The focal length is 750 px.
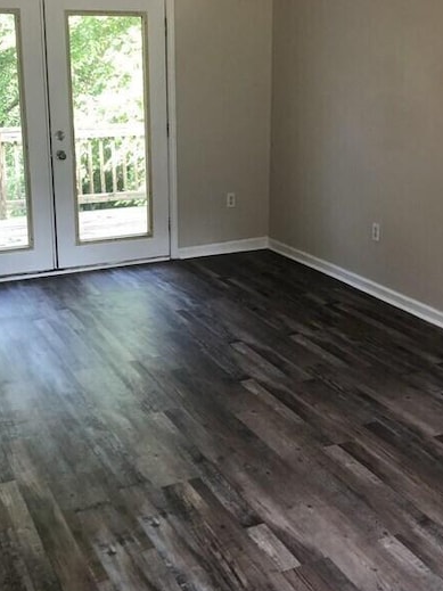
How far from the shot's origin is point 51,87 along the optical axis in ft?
16.8

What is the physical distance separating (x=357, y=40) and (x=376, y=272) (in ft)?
5.06

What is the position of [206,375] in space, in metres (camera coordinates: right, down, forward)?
(-0.08, 0.40, 3.85)

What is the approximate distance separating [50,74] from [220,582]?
3.81 metres

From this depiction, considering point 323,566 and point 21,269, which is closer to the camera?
point 323,566

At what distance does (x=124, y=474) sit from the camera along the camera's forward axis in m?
2.99

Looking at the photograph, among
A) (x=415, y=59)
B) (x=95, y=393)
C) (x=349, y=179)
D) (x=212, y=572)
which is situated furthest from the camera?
(x=349, y=179)

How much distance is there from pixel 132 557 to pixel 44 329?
2.22 meters

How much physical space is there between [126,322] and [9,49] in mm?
2040

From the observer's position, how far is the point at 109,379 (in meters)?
3.82

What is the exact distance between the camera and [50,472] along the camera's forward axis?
118 inches

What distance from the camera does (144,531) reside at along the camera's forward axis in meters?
2.64

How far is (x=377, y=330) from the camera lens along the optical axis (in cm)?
442

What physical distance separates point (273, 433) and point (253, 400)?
32 centimetres

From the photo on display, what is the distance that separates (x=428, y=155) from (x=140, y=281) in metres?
2.20

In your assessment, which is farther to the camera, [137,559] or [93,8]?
[93,8]

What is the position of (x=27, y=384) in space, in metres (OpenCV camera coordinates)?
(-0.96, 0.44, 3.77)

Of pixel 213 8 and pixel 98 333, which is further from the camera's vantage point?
pixel 213 8

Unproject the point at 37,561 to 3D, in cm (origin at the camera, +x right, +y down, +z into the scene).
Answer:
(-60, 86, 249)

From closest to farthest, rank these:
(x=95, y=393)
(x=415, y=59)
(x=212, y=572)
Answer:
(x=212, y=572), (x=95, y=393), (x=415, y=59)

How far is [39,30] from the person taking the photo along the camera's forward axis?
4.99 m

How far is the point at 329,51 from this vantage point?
5.12 meters

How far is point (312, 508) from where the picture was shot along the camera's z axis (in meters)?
2.75
